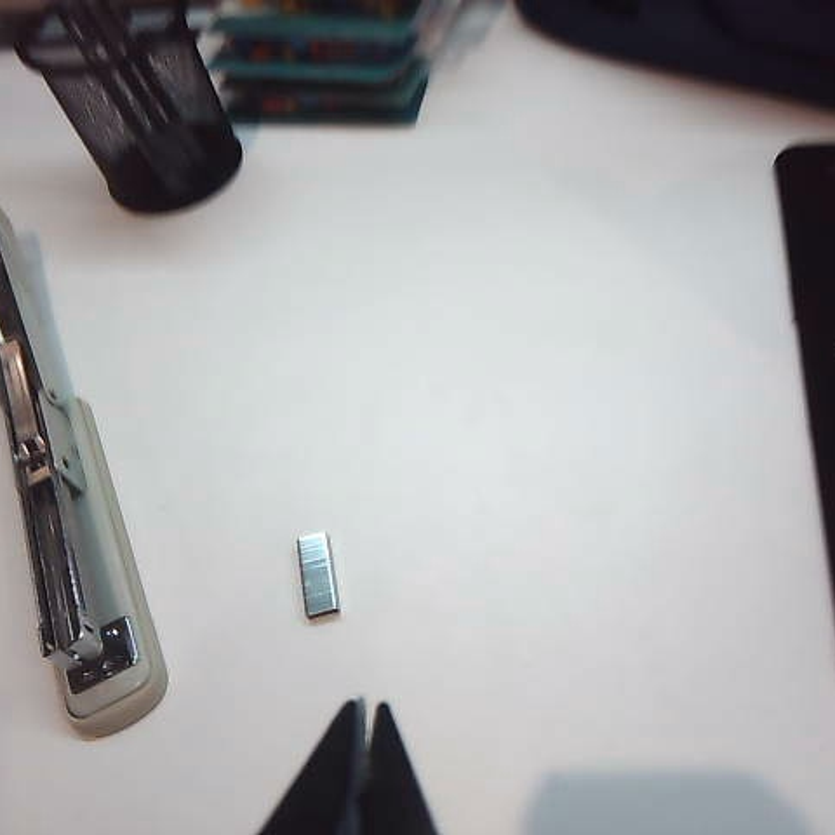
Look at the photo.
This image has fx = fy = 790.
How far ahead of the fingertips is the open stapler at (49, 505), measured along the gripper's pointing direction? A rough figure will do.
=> approximately 19 cm
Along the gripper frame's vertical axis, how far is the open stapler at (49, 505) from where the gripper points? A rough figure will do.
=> down by 12 cm
